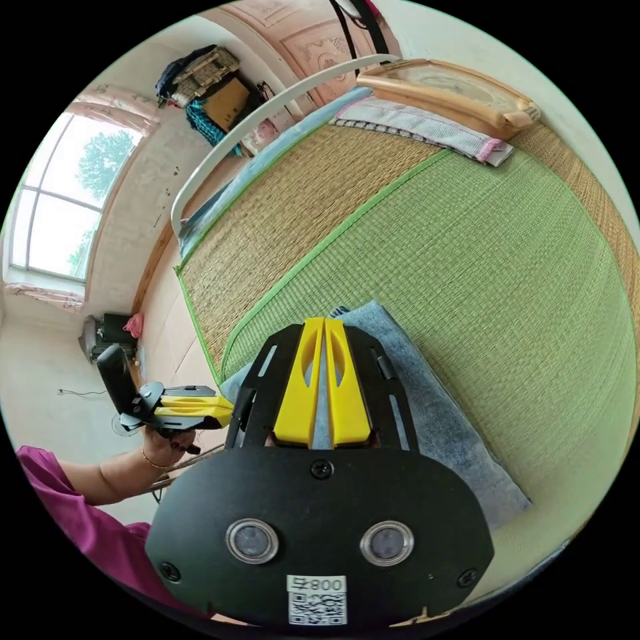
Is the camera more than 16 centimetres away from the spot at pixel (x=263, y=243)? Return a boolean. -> true
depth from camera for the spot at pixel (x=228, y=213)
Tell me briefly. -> Approximately 39.4 centimetres.
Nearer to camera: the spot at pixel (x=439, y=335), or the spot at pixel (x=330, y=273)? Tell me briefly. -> The closer one is the spot at pixel (x=439, y=335).
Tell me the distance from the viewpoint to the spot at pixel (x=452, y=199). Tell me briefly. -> Maybe 20.3 centimetres.
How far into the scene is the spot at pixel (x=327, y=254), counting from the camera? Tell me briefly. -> Around 27.8 centimetres.
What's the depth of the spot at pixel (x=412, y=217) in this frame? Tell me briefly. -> I'd say 23.0 centimetres.
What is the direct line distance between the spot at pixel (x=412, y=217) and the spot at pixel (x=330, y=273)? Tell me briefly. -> Roughly 15.1 centimetres.
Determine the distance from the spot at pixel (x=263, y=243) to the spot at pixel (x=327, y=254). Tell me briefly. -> 14.5 centimetres
